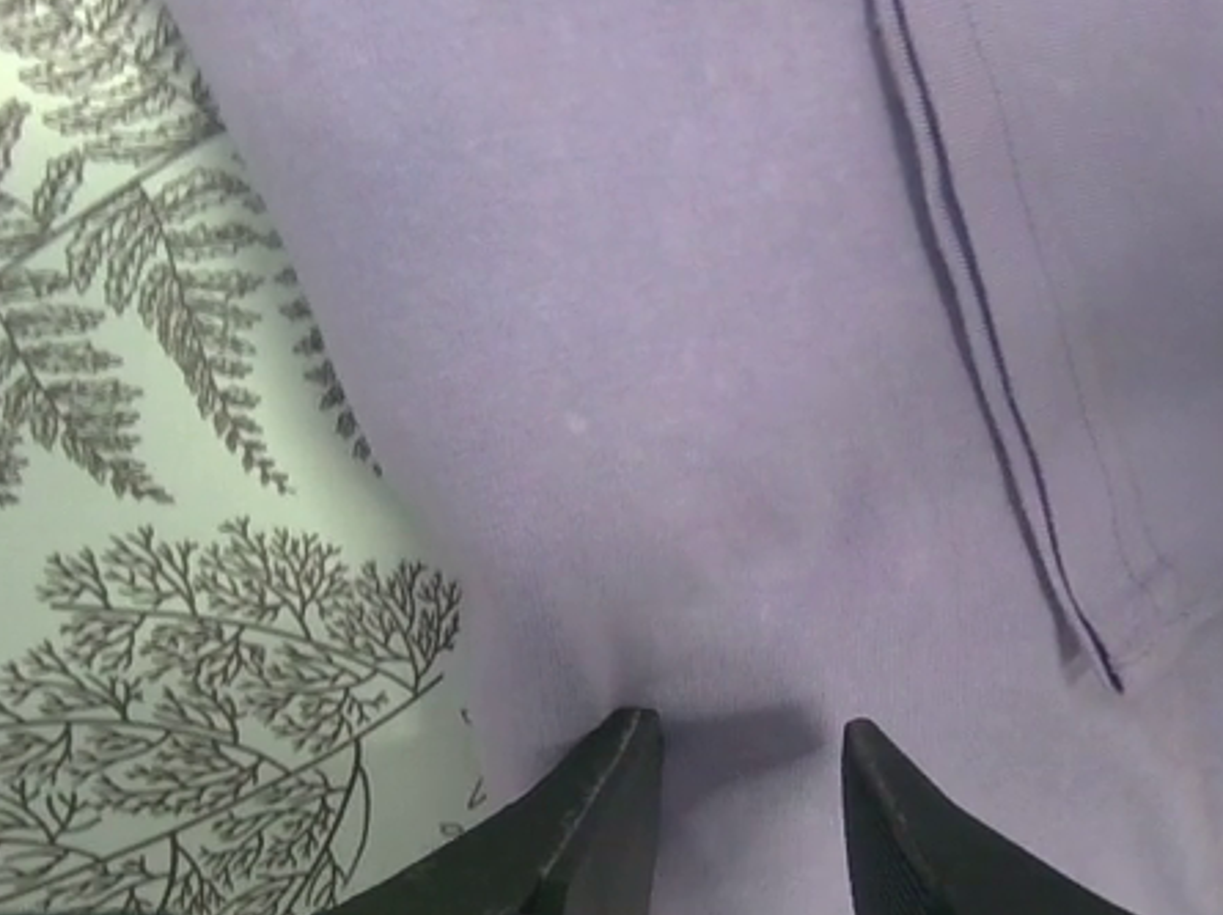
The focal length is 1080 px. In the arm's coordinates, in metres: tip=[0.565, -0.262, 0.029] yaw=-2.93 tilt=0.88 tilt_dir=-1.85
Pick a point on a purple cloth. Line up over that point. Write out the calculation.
Purple cloth: at (823, 331)
Going straight down, the gripper lands at: (713, 726)
Offset right in the picture ≈ 0.015 m
Offset up in the picture ≈ 0.057 m
Picture right, in the arm's axes = (cos(yaw), sin(yaw)) = (cos(-2.93), sin(-2.93)) = (-0.978, -0.210)
Picture up, in the arm's axes = (-sin(yaw), cos(yaw)) = (0.210, -0.978)
Move = offset right × picture right + offset up × picture up = 0.015 × (-0.978, -0.210) + 0.057 × (0.210, -0.978) = (-0.003, -0.059) m
Target = tip + move = (0.565, -0.262) + (-0.003, -0.059) = (0.562, -0.321) m
Distance to move = √((-0.003)² + (-0.059)²) = 0.059 m
Already lined up (within 0.02 m)? 0.059 ≥ 0.02, so no
